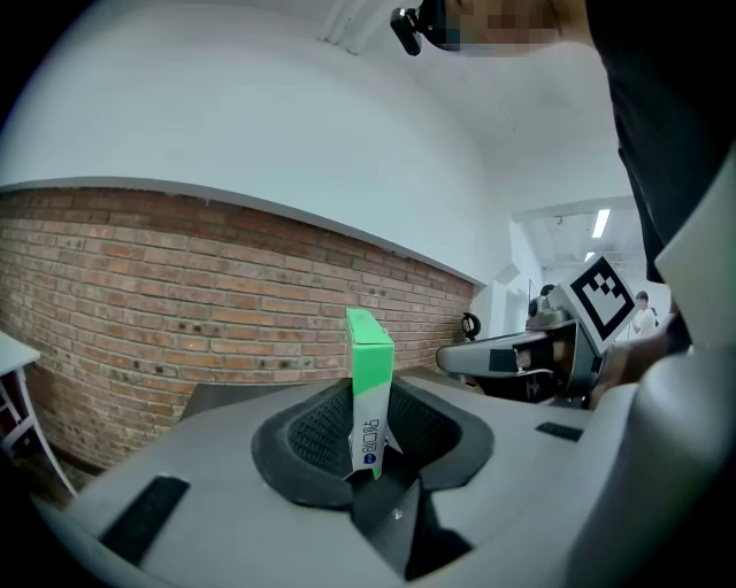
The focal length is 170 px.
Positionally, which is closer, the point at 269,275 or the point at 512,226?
the point at 269,275

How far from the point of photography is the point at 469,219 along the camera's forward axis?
1.205 meters

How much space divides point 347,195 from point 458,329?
52.23 inches

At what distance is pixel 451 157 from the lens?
1.116 m

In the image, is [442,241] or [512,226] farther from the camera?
[512,226]

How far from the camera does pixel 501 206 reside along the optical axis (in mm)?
1418

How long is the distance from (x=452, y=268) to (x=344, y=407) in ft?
3.710

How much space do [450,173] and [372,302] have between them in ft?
3.687

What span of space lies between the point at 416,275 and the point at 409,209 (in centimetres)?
40.5

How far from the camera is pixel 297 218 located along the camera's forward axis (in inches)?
23.83

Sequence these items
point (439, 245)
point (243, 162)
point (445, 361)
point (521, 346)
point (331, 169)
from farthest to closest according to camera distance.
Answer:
point (439, 245) → point (331, 169) → point (243, 162) → point (445, 361) → point (521, 346)

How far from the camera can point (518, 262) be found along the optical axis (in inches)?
54.36

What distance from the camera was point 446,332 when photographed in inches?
50.19

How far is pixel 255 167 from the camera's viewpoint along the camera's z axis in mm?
441

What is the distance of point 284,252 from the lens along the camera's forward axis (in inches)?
25.26

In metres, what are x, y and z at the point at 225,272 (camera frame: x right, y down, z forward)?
(-0.522, -0.074, 0.522)

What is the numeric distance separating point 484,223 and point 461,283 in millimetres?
630

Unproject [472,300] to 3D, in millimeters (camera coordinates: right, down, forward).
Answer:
(970, 69, 1521)

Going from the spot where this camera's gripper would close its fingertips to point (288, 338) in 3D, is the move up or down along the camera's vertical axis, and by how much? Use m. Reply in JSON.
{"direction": "down", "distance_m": 0.130}

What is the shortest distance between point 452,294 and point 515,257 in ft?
2.547

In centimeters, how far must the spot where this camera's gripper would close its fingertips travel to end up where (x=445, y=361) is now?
7.8

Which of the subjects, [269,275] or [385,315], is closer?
[269,275]

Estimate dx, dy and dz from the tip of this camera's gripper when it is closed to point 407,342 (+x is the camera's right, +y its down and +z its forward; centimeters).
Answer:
(22.1, 25.3, 92.1)

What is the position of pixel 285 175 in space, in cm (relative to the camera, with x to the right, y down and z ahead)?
(-29.3, -41.0, 50.0)

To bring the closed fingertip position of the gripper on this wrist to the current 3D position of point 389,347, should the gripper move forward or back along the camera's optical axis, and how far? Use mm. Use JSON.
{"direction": "back", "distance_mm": 17}

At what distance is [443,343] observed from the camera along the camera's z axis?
4.120 feet

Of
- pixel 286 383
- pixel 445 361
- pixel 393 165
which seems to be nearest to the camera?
pixel 445 361
